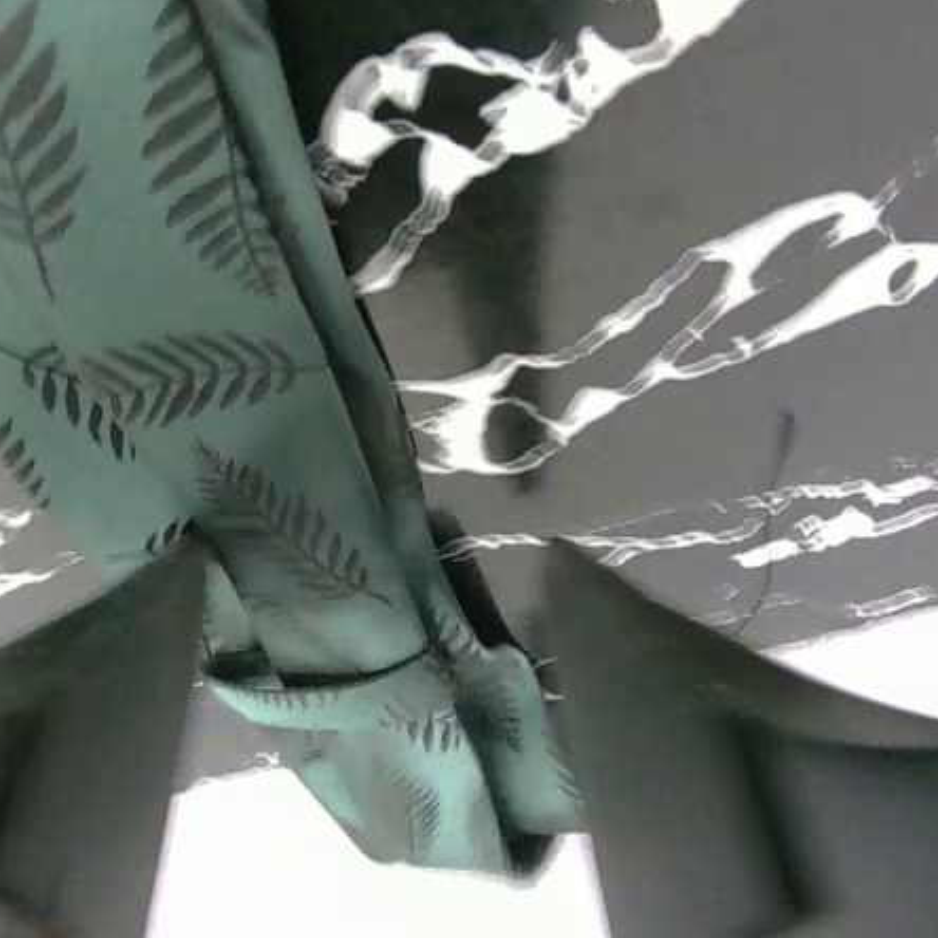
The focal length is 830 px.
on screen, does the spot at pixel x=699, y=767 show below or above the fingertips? Below
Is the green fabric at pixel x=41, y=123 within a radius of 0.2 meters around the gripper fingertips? Yes
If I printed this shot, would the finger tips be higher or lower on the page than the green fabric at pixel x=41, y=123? Lower
